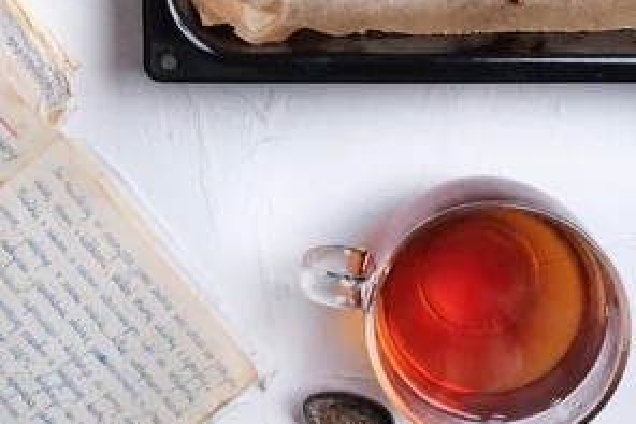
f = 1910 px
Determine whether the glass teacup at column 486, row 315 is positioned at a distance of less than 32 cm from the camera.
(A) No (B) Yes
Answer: A
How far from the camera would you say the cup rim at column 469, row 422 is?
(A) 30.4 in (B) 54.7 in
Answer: A
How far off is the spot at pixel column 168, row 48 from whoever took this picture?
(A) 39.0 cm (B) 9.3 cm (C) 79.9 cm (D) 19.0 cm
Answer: C
